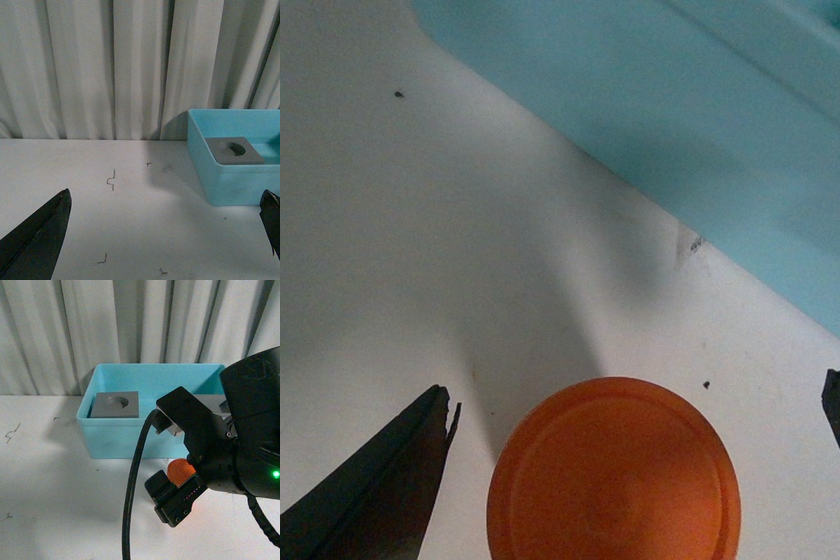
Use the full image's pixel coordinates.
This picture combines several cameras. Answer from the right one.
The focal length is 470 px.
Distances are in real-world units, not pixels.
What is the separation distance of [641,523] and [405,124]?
6.63 inches

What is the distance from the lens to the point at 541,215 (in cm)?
18.2

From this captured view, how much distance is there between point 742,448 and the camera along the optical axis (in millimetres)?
164

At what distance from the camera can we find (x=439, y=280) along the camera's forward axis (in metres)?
0.17

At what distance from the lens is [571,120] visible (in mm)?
172

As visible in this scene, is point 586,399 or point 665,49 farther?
point 665,49

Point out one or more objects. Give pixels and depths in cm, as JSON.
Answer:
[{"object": "orange cylinder", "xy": [614, 478], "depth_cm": 8.3}]

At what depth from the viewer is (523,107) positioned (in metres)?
0.19

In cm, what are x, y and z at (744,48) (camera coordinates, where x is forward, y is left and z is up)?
(9.3, -3.8, 4.7)

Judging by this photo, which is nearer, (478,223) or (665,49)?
(665,49)

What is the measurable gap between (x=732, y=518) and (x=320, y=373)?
0.444 feet

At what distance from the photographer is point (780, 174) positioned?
0.12 metres

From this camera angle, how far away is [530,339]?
16.8 centimetres

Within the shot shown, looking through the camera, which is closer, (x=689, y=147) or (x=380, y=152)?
(x=689, y=147)

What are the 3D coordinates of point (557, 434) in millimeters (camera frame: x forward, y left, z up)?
(85, 1, -28)

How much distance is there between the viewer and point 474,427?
15.8 centimetres

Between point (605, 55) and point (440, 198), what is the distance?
0.08 meters

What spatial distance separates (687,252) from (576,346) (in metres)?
0.06
